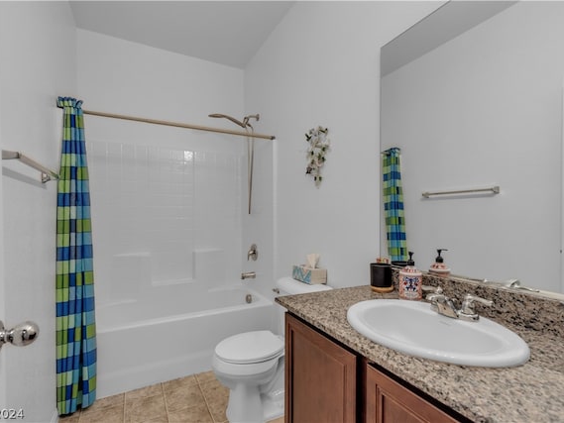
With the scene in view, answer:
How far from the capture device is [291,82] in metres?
2.12

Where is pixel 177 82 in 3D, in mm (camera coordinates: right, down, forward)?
(-1007, -1246, 2750)

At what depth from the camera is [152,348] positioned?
197 cm

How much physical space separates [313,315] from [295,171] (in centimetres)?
129

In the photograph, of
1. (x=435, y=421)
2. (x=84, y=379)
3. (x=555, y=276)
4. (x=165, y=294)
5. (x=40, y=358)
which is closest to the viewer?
(x=435, y=421)

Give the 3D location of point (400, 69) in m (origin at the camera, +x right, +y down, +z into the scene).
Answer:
(0.53, -0.63, 1.28)

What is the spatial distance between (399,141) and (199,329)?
1838 mm

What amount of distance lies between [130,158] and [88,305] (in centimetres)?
132

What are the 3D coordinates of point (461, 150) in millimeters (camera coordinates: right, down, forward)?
(650, -223, 1041)

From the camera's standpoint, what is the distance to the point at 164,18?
7.23 feet

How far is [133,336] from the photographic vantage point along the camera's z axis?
6.29ft

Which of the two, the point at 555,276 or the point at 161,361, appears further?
the point at 161,361

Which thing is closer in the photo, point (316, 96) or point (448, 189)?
point (448, 189)

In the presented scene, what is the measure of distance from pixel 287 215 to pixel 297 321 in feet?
3.97

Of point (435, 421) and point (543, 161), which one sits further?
point (543, 161)

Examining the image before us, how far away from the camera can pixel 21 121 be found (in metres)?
1.18

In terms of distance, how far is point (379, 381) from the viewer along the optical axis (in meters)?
0.70

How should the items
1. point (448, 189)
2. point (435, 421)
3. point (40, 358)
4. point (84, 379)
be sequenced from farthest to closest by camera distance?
point (84, 379), point (40, 358), point (448, 189), point (435, 421)

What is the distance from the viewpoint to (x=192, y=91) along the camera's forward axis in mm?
2820

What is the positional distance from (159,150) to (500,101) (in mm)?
2549

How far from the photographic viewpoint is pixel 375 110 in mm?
1394

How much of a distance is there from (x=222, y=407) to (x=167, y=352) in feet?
1.84

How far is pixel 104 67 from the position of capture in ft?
8.00
